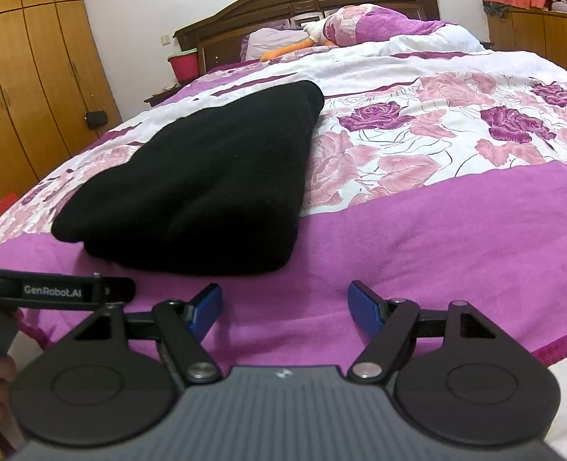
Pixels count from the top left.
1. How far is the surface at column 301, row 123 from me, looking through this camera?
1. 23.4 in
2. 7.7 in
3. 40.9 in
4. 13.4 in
2
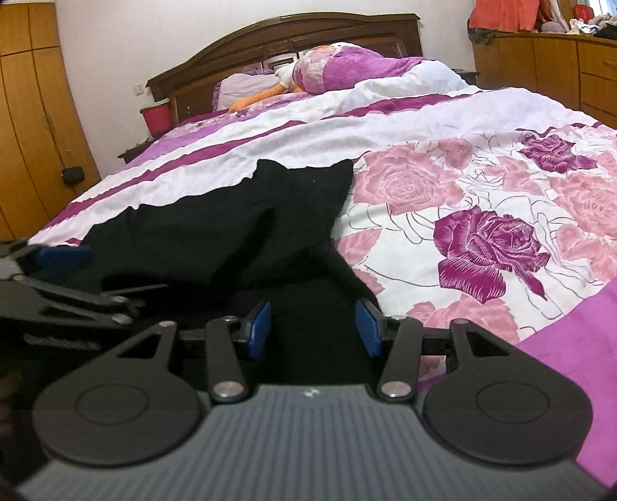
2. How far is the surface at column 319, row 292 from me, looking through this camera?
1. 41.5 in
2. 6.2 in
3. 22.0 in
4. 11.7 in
2
